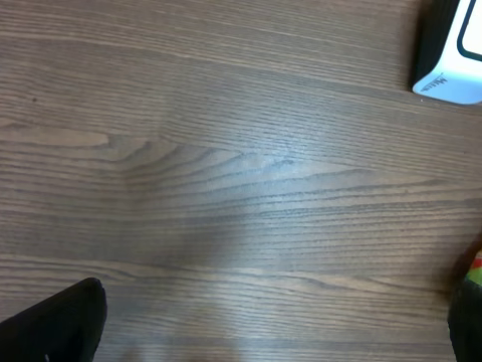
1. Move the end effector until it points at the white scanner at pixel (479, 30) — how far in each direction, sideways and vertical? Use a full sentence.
To aim the arm at the white scanner at pixel (479, 30), jog it 20.2 cm to the right and 6.6 cm up.
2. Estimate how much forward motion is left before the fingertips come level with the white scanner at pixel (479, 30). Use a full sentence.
Counting only the direction the gripper points, the white scanner at pixel (479, 30) is ahead of the jaw tips by 27.9 cm.
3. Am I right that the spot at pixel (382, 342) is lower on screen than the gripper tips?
Yes.
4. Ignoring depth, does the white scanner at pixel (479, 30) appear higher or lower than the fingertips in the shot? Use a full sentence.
In the shot, the white scanner at pixel (479, 30) appears higher than the fingertips.
